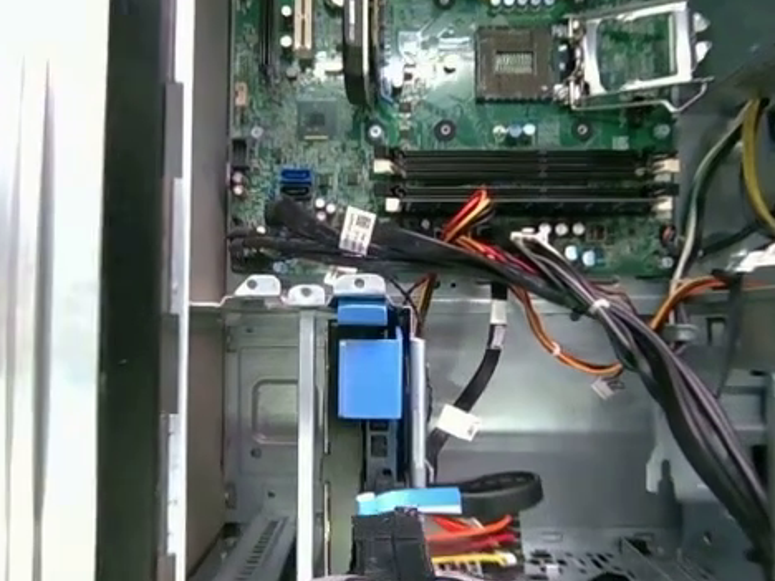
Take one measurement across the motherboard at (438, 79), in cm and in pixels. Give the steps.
Real size ≈ 23.0 cm
Endpoints: (232, 79), (649, 79)
Size in the image = 649 − 232 = 417 px
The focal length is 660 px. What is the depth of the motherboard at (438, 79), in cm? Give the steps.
Distance = focal length × real size / size in the image = 660 × 23.0 / 417 = 36.4 cm
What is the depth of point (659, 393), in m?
0.27
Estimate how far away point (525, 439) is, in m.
0.37
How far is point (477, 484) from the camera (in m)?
0.23
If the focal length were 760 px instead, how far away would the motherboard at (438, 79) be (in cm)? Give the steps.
Distance = focal length × real size / size in the image = 760 × 23.0 / 417 = 41.9 cm
